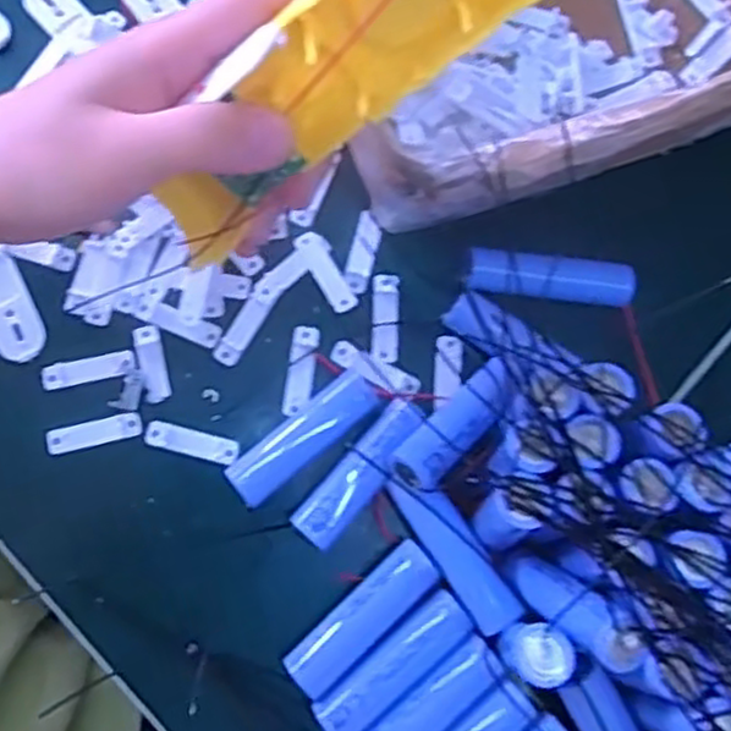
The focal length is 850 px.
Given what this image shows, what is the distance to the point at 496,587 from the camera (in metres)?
0.342

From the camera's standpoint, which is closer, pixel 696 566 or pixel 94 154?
pixel 94 154

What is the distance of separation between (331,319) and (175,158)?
145 mm

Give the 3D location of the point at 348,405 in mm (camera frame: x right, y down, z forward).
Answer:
(-8, 14, 347)

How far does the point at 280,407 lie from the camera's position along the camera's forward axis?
1.158 feet

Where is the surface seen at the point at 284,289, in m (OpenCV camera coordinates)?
(-0.035, -0.033, 0.358)

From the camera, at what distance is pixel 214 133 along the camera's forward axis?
22.3 centimetres

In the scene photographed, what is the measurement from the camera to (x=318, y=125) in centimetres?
24.4

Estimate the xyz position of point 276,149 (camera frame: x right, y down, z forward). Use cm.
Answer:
(-2.5, -6.1, 23.1)

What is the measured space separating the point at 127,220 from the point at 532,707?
9.55 inches

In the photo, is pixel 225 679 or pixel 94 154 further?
pixel 225 679

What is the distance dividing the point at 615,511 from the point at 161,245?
199mm

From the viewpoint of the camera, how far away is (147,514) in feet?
1.126

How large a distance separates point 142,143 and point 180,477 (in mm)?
162

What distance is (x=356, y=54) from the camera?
233mm

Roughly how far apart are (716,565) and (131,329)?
0.227 metres

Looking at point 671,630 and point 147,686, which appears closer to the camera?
point 671,630

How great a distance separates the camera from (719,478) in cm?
30.6

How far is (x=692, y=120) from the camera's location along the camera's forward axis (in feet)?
0.990

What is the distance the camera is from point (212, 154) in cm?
22.6

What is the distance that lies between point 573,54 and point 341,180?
0.112m

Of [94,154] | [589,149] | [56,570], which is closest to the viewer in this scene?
[94,154]

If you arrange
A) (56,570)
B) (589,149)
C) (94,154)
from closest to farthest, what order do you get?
(94,154), (589,149), (56,570)
